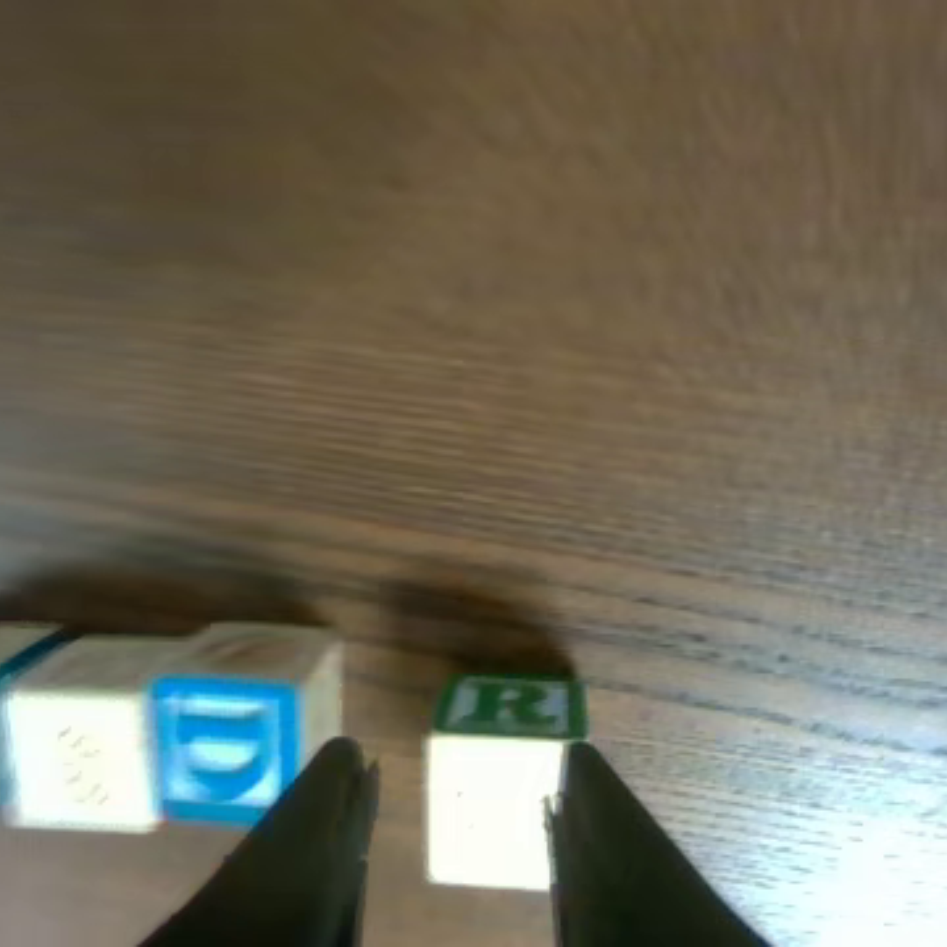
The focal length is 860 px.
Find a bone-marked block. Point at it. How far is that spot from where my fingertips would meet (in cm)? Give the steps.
Where the fingertips would meet: pixel (453, 784), depth: about 9.5 cm
Bone-marked block: pixel (511, 719), depth: about 16.3 cm
Forward = object depth - fingertip depth = 16.3 - 9.5 = 6.8 cm
Right of the fingertips: about 1.1 cm
Down from the fingertips: about 1.3 cm
Total distance = sqrt(forward^2 + right^2 + down^2) = sqrt(6.8^2 + 1.1^2 + 1.3^2) = 7.0 cm
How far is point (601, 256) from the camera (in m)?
0.17
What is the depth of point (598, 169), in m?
0.17
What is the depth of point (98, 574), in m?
0.19
